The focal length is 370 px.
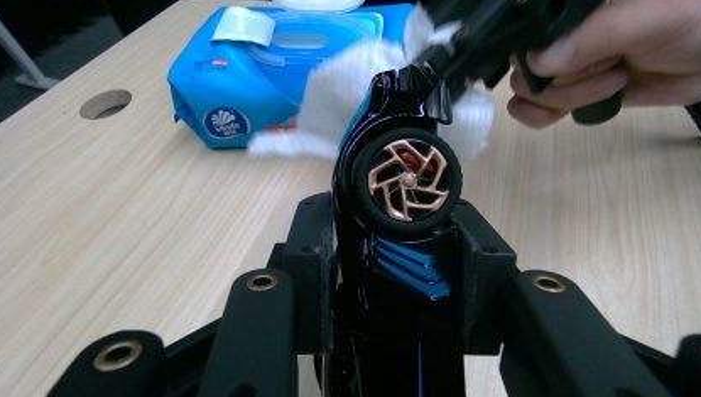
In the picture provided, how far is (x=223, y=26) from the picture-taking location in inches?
11.08

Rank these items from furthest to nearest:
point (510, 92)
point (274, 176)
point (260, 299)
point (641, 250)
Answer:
point (510, 92) → point (274, 176) → point (641, 250) → point (260, 299)

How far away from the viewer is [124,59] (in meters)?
0.419

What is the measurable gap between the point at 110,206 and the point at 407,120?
27.1cm

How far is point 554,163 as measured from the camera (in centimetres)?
27.1

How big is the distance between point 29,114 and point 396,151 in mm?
440

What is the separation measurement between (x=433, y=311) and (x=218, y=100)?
0.238 meters

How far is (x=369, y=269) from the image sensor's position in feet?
0.259

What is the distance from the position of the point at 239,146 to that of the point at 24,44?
2.545 m

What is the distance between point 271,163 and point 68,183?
16.6cm

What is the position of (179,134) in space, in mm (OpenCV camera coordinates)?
(-151, -57, 323)

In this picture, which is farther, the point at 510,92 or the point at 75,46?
the point at 75,46

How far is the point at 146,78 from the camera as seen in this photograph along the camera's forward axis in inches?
15.26

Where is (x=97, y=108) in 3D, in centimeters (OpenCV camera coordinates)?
(-25.3, -8.9, 36.2)

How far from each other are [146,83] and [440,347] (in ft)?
1.351

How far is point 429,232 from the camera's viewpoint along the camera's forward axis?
82 millimetres

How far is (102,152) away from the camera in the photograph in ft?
1.035

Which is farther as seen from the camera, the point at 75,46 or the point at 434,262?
the point at 75,46

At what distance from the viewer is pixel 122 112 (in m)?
0.352

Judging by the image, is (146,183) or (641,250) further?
(146,183)

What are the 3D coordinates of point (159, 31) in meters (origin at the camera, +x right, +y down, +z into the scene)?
(-0.240, -0.211, 0.457)

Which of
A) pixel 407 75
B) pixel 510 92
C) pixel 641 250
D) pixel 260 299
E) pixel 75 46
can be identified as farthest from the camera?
pixel 75 46

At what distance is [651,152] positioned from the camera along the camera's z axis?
10.62 inches
